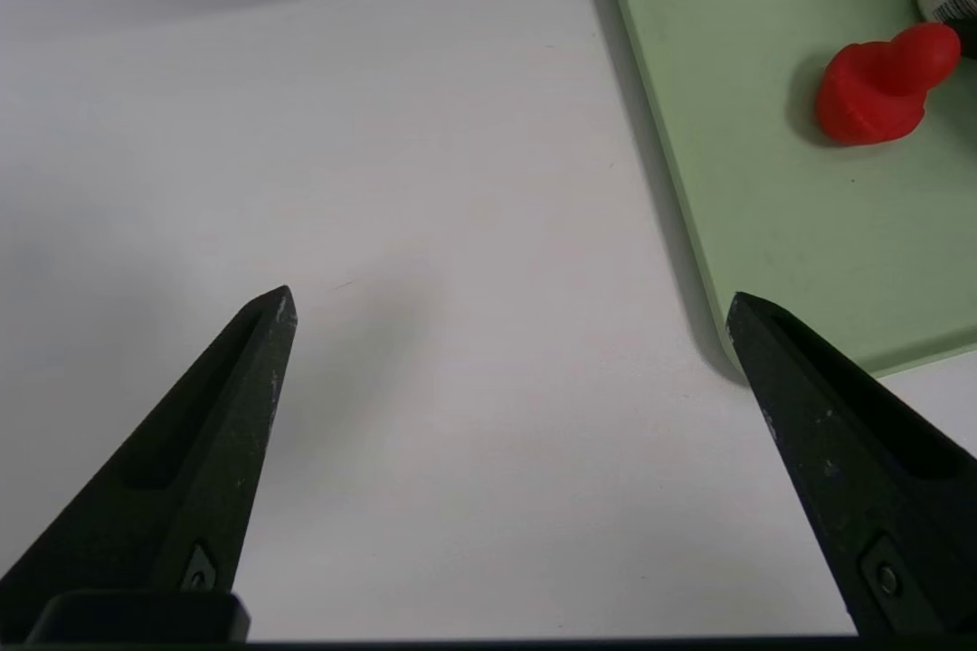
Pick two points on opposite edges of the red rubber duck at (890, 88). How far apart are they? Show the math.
Real span ≈ 4.1 cm
Opposite edges: (876, 41), (904, 135)
Span in the image = √((904 − 876)² + (135 − 41)²) = 98 px
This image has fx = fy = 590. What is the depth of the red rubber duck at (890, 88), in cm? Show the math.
Distance = focal length × real span ÷ span in the image = 590 × 4.1 ÷ 98 = 24.7 cm
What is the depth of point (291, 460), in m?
0.23
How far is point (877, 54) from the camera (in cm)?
24.3
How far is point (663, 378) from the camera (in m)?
0.25
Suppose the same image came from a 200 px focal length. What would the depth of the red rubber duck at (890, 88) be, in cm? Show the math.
Distance = focal length × real span ÷ span in the image = 200 × 4.1 ÷ 98 = 8.4 cm
